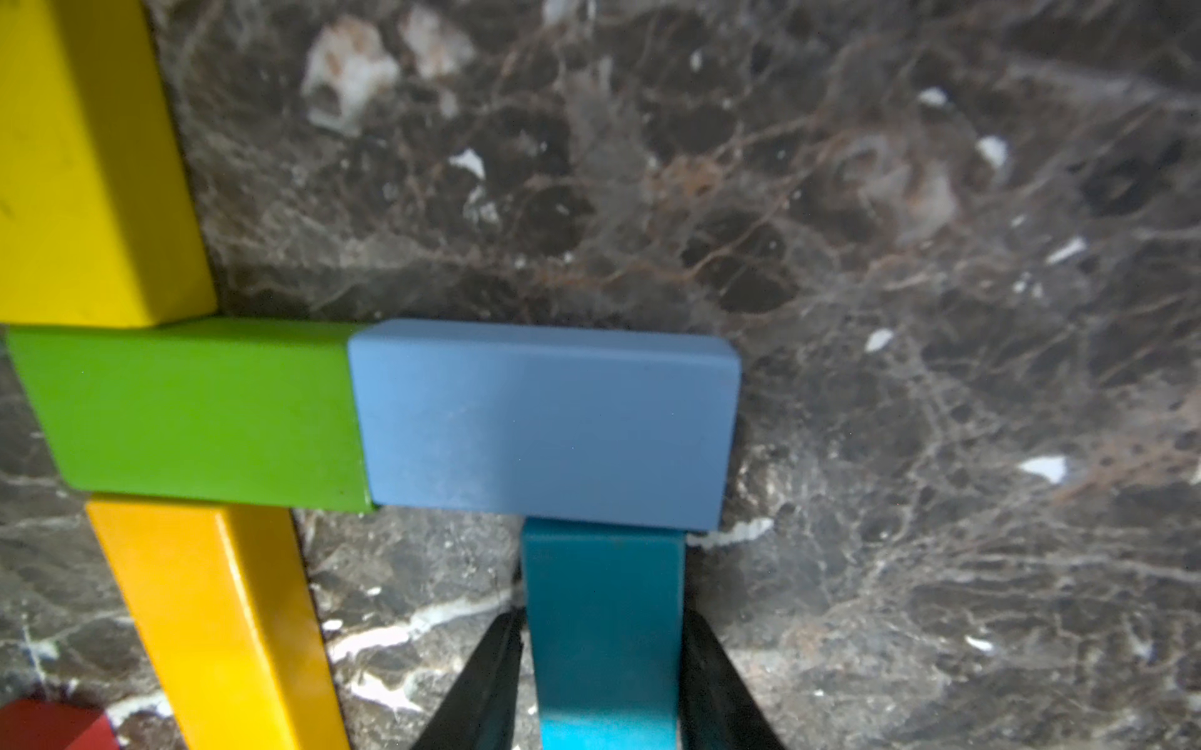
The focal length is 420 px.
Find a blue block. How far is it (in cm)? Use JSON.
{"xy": [548, 423], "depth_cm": 6.6}
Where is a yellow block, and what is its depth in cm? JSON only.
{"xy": [206, 564], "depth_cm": 8.3}
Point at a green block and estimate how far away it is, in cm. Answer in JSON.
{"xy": [197, 410], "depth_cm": 7.1}
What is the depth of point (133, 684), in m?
0.119
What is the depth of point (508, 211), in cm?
7.1
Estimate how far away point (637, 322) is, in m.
0.075
